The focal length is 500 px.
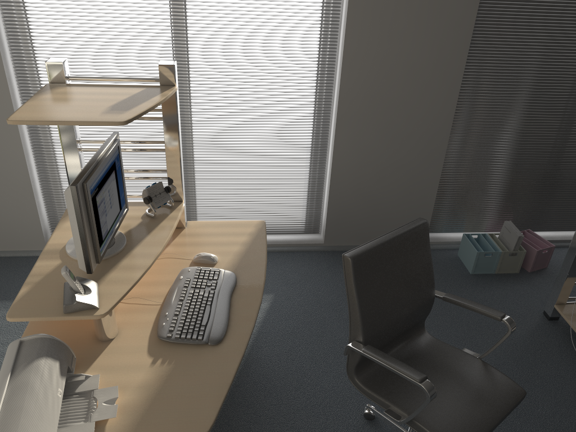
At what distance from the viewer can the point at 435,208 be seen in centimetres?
379

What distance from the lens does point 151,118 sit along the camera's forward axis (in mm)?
2306

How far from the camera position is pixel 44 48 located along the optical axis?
120 inches

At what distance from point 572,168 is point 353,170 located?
5.55 feet

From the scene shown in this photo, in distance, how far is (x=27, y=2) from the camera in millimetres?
2810

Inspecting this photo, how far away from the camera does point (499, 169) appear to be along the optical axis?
12.0 ft

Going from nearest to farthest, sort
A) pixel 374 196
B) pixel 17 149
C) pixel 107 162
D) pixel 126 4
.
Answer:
pixel 107 162 → pixel 126 4 → pixel 17 149 → pixel 374 196

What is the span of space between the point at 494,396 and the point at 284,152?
2037 millimetres

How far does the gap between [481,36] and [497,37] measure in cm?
11

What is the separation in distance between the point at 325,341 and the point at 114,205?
59.2 inches

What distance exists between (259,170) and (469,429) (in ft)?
7.10

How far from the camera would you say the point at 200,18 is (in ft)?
9.69

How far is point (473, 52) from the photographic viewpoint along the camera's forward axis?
3.21m

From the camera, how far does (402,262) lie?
206cm

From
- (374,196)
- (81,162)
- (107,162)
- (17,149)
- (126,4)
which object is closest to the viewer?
(107,162)

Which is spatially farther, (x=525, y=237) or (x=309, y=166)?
(x=525, y=237)

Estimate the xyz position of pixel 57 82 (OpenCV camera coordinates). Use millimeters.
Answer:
(-996, -575, 2157)

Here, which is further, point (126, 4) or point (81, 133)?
point (81, 133)

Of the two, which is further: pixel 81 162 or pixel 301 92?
pixel 301 92

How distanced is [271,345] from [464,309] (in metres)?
1.30

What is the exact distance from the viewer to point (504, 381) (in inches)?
80.1

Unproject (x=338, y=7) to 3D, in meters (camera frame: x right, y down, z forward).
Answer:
(0.30, -1.25, 2.98)

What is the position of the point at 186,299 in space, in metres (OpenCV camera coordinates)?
(-0.42, 0.35, 2.07)
